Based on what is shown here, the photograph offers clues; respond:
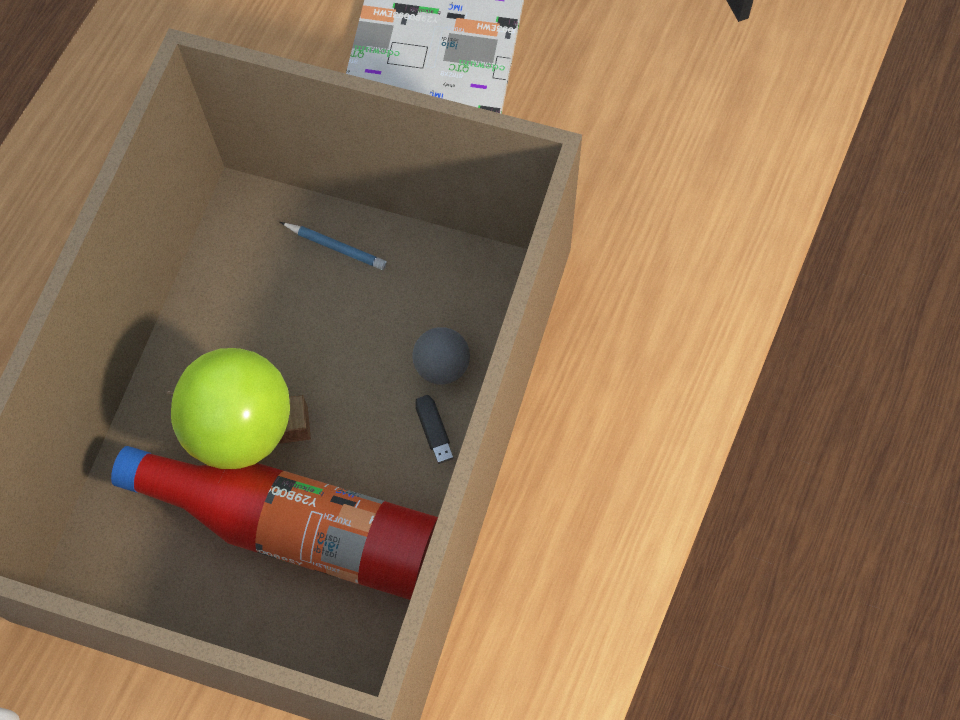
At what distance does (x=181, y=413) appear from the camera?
88.0cm

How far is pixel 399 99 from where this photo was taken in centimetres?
89.4

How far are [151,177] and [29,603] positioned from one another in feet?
1.05

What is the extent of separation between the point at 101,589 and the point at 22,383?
186 mm

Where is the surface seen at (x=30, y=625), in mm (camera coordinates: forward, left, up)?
(906, 310, -183)

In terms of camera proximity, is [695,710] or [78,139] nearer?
[78,139]

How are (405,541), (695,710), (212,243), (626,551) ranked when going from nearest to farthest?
(405,541) < (626,551) < (212,243) < (695,710)

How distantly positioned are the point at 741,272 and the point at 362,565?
0.38 m

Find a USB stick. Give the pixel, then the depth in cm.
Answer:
[433,428], 97.3 cm

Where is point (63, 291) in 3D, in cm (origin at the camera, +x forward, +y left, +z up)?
(84.9, 26.9, 4.4)

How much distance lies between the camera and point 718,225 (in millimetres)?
1044

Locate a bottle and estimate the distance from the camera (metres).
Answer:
(290, 518), 0.895 metres

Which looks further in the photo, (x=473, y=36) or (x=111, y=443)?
(x=473, y=36)

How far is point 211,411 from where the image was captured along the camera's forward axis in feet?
2.85

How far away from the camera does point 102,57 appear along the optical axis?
111.5 cm

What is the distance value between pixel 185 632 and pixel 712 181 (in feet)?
1.76

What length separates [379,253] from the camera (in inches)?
40.81

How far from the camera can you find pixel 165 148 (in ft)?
3.10

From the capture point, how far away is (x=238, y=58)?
909 millimetres
